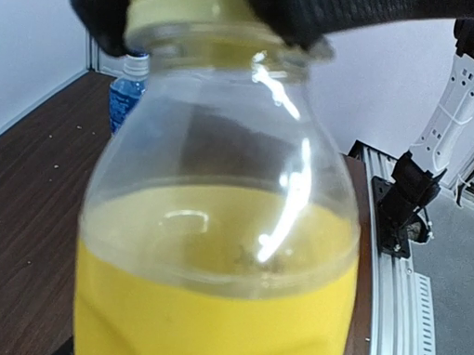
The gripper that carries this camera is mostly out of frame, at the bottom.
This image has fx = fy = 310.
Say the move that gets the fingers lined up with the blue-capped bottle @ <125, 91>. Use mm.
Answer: Pointing the fingers straight at the blue-capped bottle @ <125, 91> calls for a shift of 84 millimetres left and 38 millimetres up.
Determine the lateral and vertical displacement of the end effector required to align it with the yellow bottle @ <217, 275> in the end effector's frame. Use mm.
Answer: In its own frame, the gripper should go toward the yellow bottle @ <217, 275> by 3 millimetres right and 51 millimetres up.
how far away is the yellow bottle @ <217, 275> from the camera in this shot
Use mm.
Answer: Seen from the camera, the yellow bottle @ <217, 275> lies at a depth of 52 millimetres.
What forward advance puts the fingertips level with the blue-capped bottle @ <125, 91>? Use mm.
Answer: Along where the gripper points, the separation between its tips and the blue-capped bottle @ <125, 91> is 306 millimetres.
